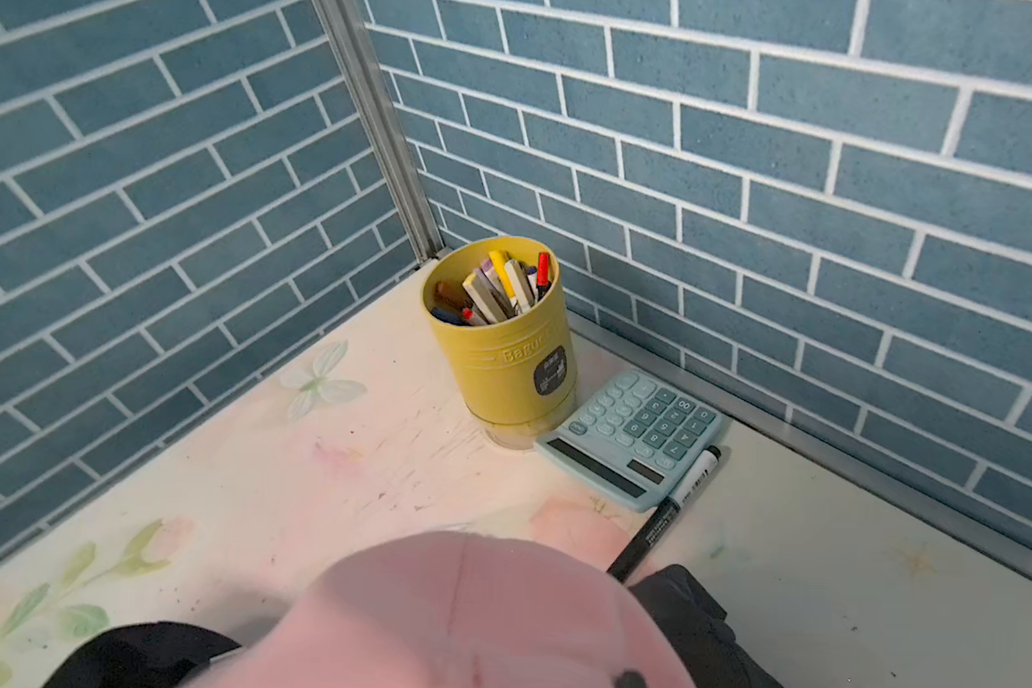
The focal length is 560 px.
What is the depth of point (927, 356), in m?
0.41
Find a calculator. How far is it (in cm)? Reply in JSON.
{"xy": [636, 434], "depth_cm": 51.8}
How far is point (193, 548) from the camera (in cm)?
52.5
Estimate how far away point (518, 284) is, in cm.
50.0
